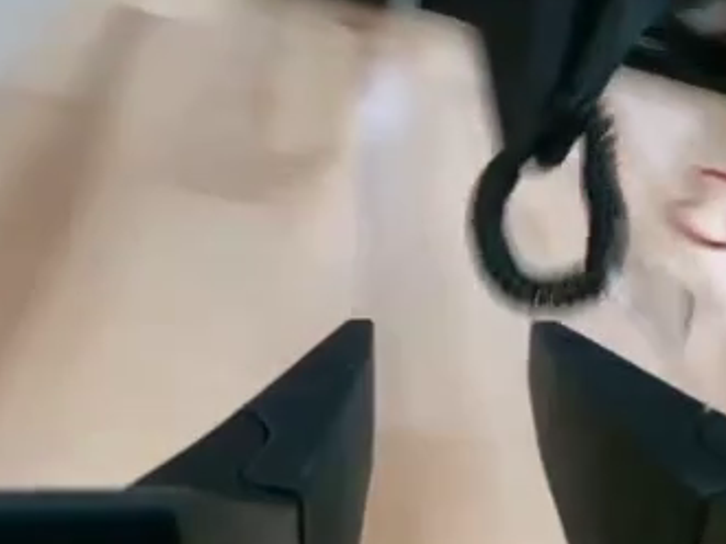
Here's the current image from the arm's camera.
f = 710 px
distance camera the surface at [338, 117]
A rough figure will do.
38 centimetres.
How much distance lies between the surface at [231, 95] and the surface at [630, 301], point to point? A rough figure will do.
22 centimetres.
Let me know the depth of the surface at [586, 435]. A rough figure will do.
8 centimetres.
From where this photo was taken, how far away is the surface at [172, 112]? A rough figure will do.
34 centimetres.
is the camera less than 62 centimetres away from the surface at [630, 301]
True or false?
True.
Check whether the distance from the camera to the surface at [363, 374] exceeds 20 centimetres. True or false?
False.
